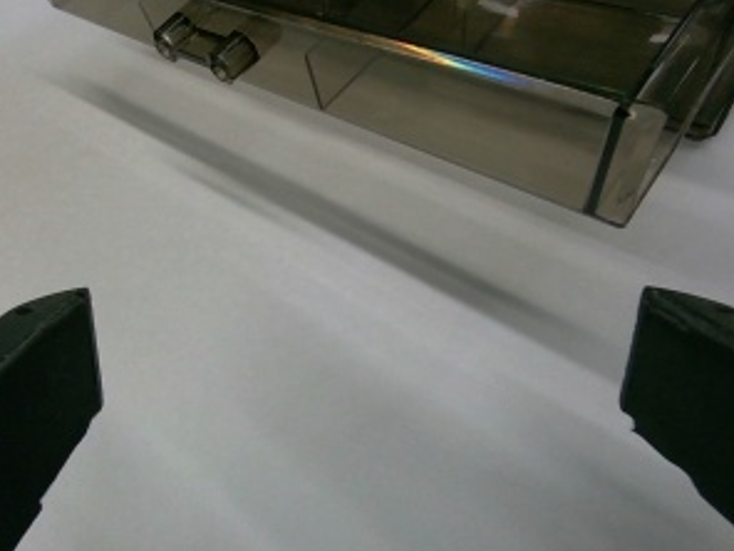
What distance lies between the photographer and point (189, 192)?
179 millimetres

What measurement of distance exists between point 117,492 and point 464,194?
124mm

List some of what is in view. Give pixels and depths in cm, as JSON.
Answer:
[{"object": "box", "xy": [477, 58], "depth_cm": 10.3}]

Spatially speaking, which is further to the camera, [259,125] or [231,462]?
[259,125]

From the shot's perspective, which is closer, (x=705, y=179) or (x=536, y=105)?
(x=536, y=105)

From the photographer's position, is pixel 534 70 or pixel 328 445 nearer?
pixel 534 70

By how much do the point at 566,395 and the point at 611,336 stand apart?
0.020 metres

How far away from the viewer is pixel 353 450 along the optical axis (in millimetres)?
124

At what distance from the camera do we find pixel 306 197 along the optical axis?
0.564ft

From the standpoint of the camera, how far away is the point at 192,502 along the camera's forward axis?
0.393 ft

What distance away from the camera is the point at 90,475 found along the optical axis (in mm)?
126

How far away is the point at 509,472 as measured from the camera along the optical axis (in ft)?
0.388

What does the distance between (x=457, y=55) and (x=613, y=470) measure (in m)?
0.089

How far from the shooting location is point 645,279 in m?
0.142

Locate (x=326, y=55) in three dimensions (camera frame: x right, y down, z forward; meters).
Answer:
(-0.010, -0.052, 0.126)

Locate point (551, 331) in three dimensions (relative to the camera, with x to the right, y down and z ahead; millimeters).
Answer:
(44, 13, 137)

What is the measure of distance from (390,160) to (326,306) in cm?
5.8

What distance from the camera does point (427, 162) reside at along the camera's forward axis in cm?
17.5
